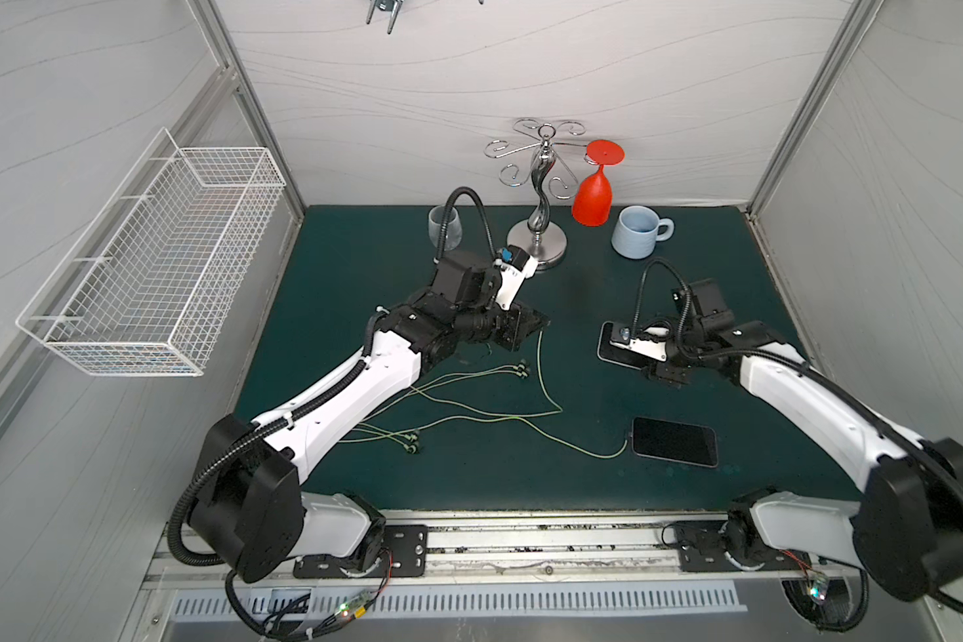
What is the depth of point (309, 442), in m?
0.441
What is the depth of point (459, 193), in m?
0.638
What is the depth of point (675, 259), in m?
1.146
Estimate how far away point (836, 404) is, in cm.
50.2
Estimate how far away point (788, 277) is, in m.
1.165
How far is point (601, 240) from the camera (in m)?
1.167
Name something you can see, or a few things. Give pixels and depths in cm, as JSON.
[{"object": "red plastic goblet", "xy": [592, 206], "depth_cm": 99.8}]
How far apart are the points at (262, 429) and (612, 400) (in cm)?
65.6
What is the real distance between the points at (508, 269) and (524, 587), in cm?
48.2
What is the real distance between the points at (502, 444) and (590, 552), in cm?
22.1
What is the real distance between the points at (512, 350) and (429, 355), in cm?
15.4
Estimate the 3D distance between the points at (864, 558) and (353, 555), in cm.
58.6
